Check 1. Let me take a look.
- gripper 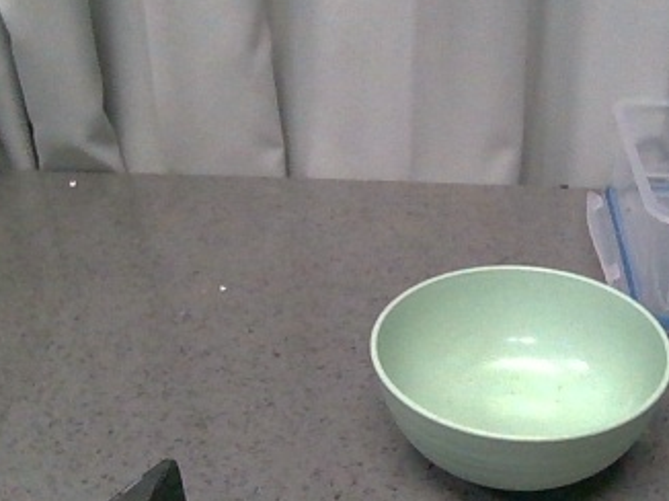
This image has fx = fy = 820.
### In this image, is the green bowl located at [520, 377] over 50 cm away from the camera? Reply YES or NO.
NO.

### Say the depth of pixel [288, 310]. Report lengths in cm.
51.0

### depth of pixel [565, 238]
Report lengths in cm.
57.2

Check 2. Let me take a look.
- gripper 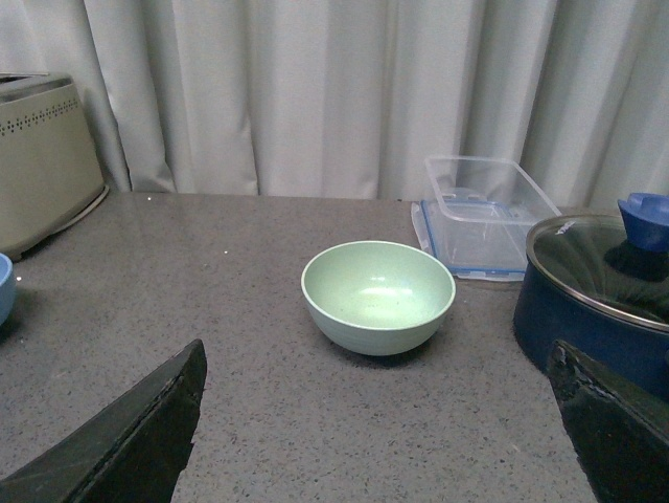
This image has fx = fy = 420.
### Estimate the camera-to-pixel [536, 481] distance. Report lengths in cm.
27.0

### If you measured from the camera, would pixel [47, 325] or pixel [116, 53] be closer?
pixel [47, 325]

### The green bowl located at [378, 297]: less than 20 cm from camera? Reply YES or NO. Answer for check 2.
NO.

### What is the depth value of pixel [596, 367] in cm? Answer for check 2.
8.6

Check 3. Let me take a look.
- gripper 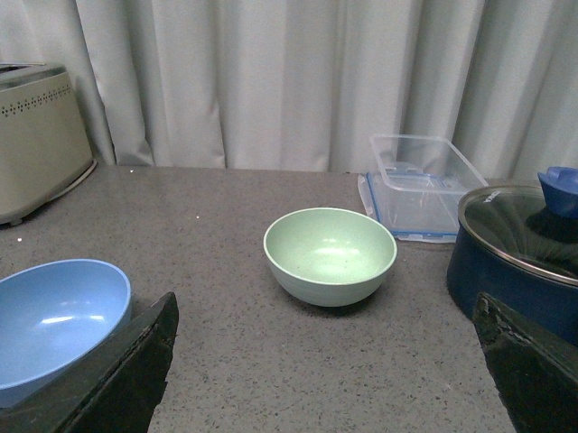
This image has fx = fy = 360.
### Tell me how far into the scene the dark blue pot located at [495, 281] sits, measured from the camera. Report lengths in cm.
31.2

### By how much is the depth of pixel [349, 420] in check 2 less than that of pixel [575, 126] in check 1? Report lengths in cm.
33.2

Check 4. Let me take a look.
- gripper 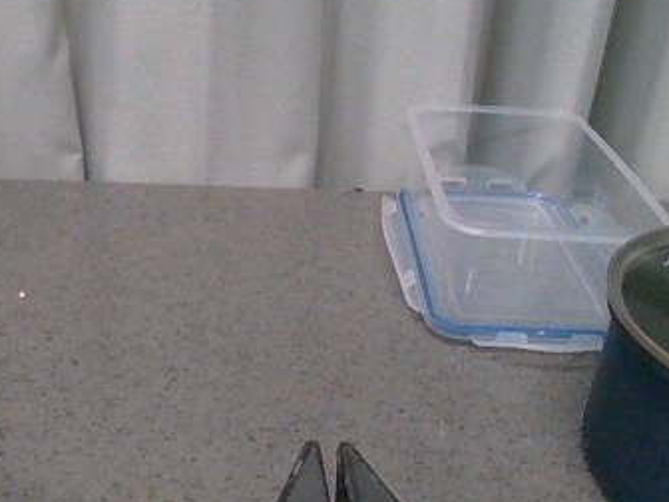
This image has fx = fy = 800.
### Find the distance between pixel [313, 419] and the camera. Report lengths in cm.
40.7

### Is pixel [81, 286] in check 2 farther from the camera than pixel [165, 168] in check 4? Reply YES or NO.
NO.

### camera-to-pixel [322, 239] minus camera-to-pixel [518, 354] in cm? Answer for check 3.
34.6

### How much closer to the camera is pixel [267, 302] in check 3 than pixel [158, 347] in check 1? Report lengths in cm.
11.2

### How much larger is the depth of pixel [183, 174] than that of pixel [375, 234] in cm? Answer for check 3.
26.2

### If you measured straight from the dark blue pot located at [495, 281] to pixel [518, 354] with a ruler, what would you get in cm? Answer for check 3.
26.4

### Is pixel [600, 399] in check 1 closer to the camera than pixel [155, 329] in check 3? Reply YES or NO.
NO.

